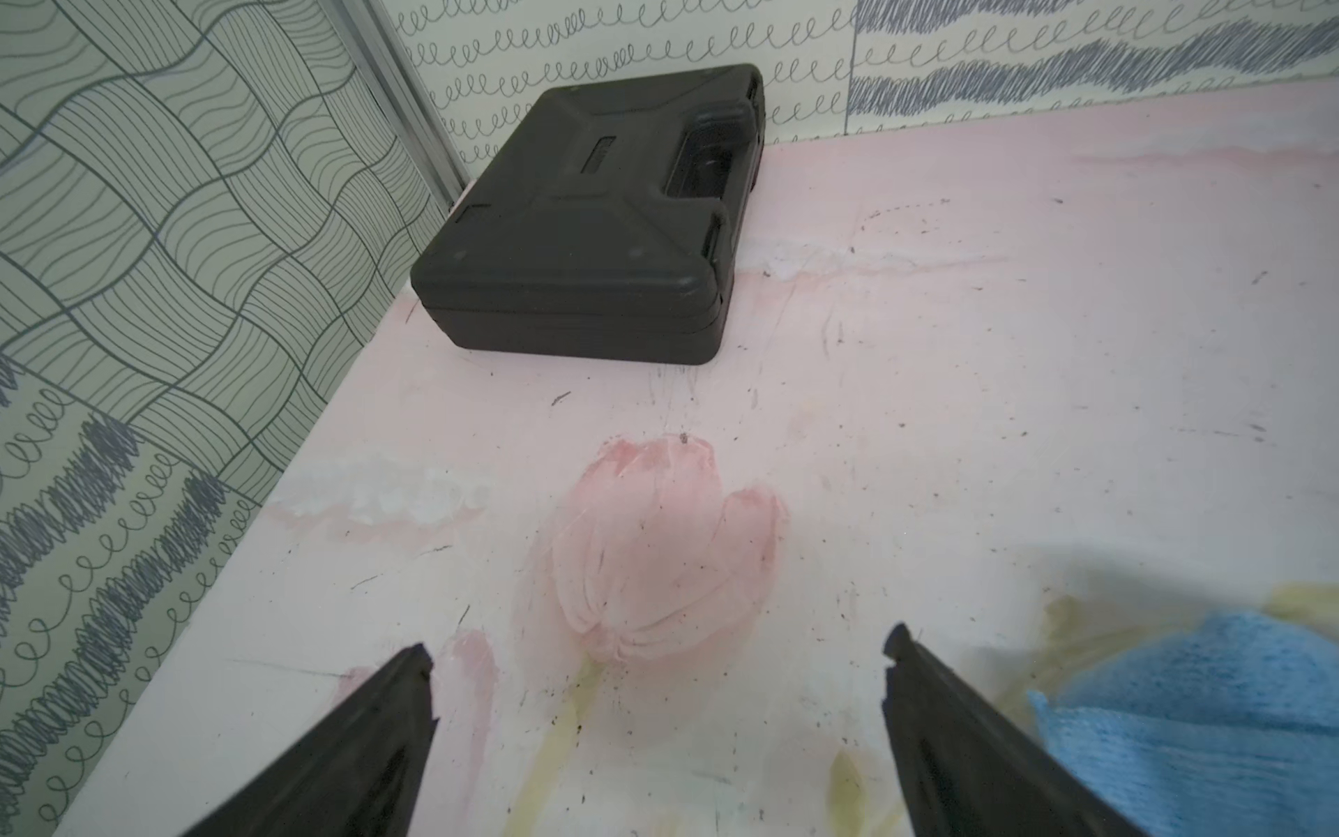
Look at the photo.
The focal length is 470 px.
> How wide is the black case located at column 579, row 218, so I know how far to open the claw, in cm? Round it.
Roughly 19 centimeters.
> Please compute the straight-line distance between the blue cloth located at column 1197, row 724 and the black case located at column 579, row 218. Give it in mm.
Estimated: 300 millimeters.
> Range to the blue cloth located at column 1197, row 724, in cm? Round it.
It's 12 centimeters away.
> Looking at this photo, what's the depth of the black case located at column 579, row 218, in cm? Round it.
About 27 centimeters.
